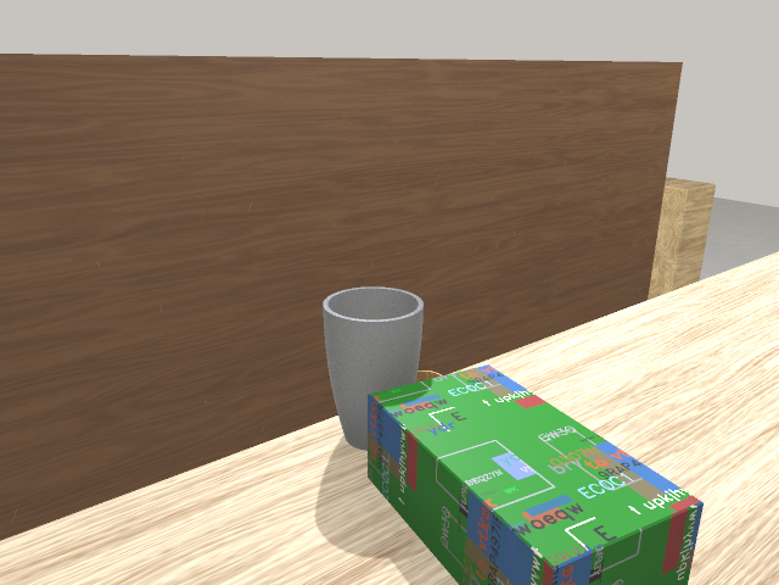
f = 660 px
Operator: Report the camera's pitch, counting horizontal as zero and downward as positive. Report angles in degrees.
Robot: 19
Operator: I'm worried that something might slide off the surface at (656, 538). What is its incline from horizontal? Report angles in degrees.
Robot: 90
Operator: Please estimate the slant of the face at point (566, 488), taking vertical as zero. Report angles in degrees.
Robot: 90
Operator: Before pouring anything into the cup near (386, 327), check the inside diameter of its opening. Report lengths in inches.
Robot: 2
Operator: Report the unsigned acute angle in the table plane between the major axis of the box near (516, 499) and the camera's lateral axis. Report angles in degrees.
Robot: 61
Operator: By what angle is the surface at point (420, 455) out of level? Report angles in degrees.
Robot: 89
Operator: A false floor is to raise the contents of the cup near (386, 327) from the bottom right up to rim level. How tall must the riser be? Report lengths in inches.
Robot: 3
